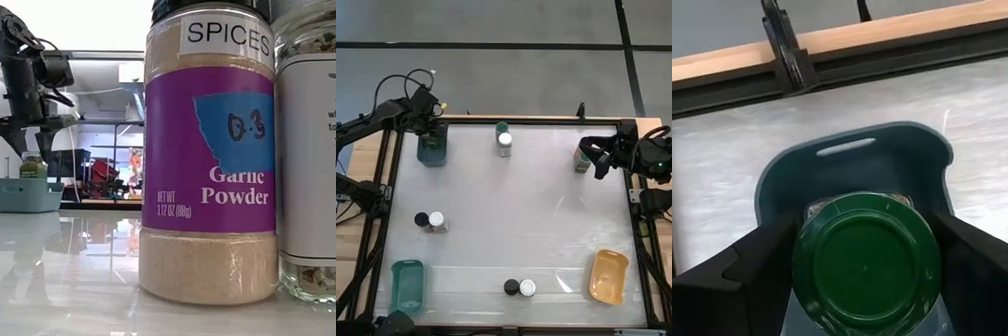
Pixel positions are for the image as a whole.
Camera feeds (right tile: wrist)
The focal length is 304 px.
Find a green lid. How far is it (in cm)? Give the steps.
Pixel: (807, 232)
Opposite edges: (792, 263), (940, 263)
Apparent span = 940 - 792 = 148 px
Actual span: about 4.1 cm
Distance from the camera = focal length * actual span / apparent span = 304 * 4.1 / 148 = 8.4 cm
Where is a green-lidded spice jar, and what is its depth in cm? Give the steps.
Pixel: (865, 266)
Opposite edges: (792, 263), (941, 263)
Apparent span = 941 - 792 = 149 px
Actual span: about 4.1 cm
Distance from the camera = focal length * actual span / apparent span = 304 * 4.1 / 149 = 8.4 cm
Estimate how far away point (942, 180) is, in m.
0.17
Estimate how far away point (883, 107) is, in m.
0.21
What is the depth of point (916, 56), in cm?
20.9
